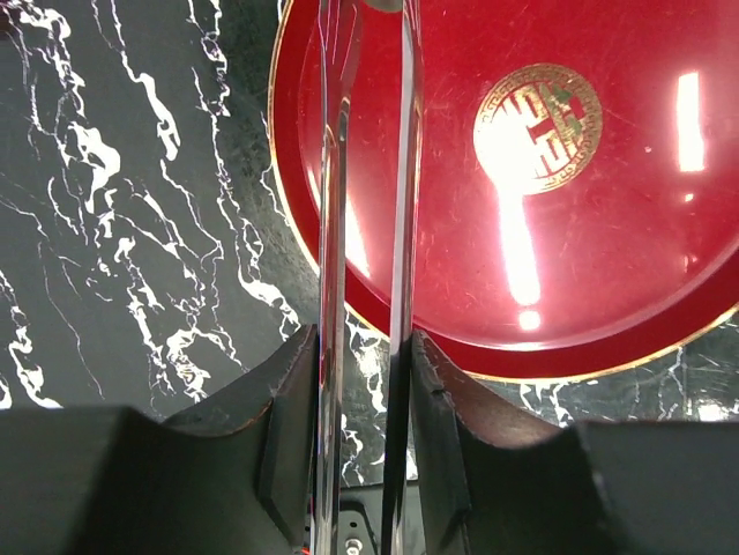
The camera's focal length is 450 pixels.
Prompt: Quick one: depth of the spot at (x=282, y=20) in inches? Round it.
Response: approx. 9 in

Prompt: Tell me how far into the scene the spot at (x=524, y=334) sits, measured from the camera. (in inches) Round it.
Response: approx. 12 in

Prompt: please estimate depth for the spot at (x=299, y=376)
(in inches) Round it.
Response: approx. 4 in

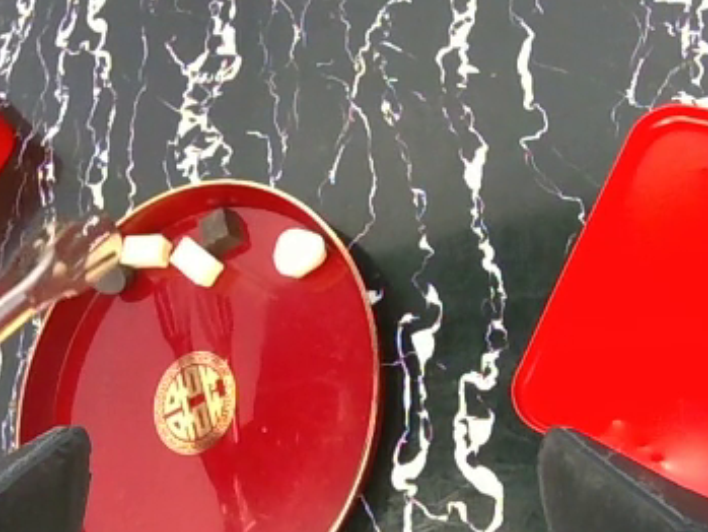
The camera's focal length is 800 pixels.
Prompt: Quick one: depth of the spot at (x=136, y=106) in inches? Round it.
Response: approx. 26 in

Prompt: Tell me how far into the scene the spot at (x=376, y=157) sits, measured from the camera. (in inches) Round it.
Response: approx. 21 in

Prompt: please estimate depth for the spot at (x=400, y=157)
(in inches) Round it.
Response: approx. 20 in

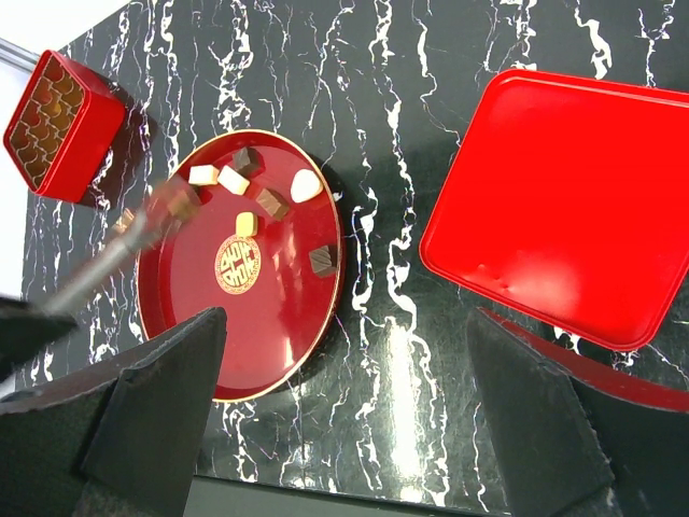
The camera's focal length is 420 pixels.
Prompt: Quick one: depth of the spot at (x=438, y=275) in inches? Round it.
Response: approx. 15 in

Prompt: Tell me how far into the scene the spot at (x=14, y=117) sits, measured from the camera. (in inches) Round it.
Response: approx. 28 in

Prompt: please estimate depth for the spot at (x=339, y=480)
(in inches) Round it.
Response: approx. 16 in

